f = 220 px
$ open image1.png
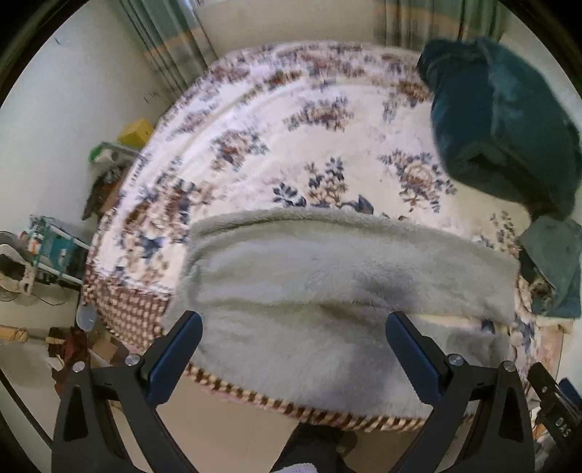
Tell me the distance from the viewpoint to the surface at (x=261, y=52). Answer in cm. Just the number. 123.1
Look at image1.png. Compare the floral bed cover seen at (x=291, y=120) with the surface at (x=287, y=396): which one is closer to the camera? surface at (x=287, y=396)
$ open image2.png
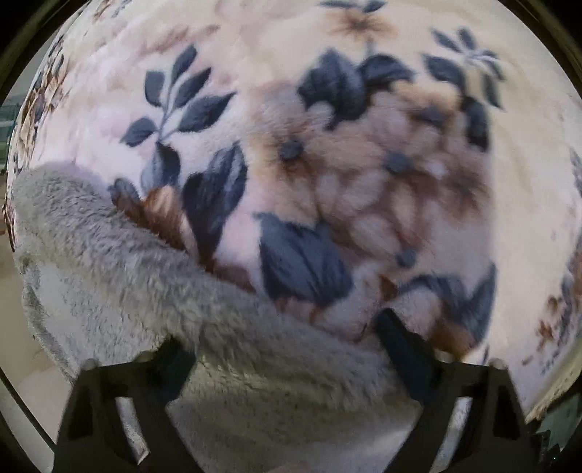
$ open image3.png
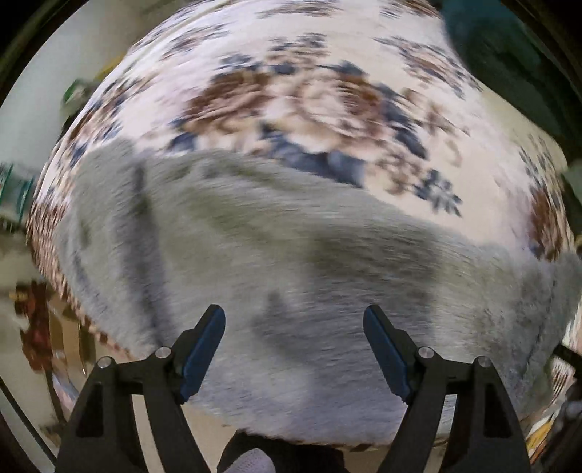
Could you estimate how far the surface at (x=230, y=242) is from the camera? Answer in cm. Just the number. 19.9
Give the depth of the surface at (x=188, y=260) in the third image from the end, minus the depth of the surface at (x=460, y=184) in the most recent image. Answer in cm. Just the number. 36.1
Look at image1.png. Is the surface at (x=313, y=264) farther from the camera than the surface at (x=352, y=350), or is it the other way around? surface at (x=313, y=264)
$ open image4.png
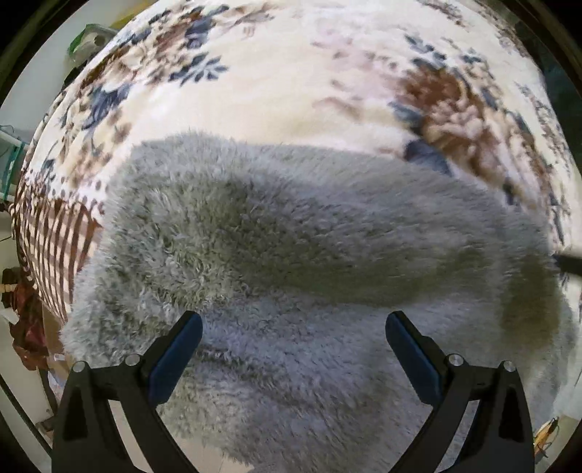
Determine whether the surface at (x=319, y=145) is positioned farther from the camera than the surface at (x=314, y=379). Yes
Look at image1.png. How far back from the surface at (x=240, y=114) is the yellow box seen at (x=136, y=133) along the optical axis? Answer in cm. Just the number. 52.4
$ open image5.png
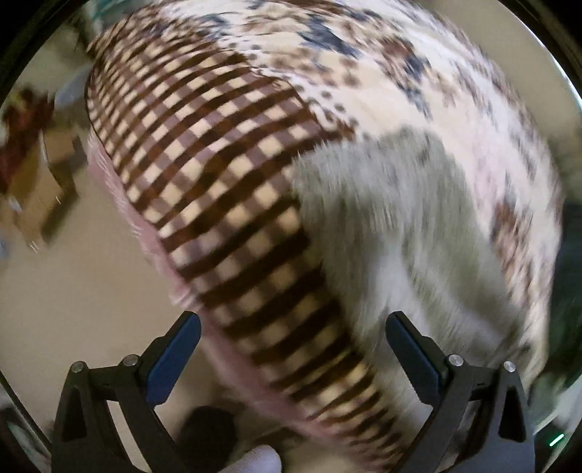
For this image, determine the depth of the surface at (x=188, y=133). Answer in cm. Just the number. 16.8
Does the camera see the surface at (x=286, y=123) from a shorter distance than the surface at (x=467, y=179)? Yes
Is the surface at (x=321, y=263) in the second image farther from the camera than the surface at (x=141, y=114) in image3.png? No
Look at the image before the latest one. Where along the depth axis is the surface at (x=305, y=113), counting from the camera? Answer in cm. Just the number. 16.3
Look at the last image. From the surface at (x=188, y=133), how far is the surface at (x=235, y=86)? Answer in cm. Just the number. 7.0
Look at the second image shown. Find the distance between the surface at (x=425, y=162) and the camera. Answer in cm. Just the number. 9.5
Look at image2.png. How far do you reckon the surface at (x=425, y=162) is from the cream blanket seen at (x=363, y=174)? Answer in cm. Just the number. 3.5
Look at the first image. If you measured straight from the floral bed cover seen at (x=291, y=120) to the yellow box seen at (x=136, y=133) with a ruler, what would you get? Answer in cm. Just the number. 148.3
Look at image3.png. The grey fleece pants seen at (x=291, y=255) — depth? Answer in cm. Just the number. 18.9
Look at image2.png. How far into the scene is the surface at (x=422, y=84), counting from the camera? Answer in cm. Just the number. 8.4
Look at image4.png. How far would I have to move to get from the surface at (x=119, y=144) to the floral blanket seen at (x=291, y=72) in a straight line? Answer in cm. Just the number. 19.1
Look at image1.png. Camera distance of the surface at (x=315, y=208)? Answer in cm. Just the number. 59.0
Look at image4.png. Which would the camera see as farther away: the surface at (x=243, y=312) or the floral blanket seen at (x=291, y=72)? floral blanket seen at (x=291, y=72)
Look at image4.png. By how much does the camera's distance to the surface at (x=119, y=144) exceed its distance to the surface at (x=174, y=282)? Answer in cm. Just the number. 5.3
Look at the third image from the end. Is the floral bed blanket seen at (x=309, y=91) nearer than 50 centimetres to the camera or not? Yes
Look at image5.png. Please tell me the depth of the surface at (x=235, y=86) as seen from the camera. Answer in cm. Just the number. 18.0
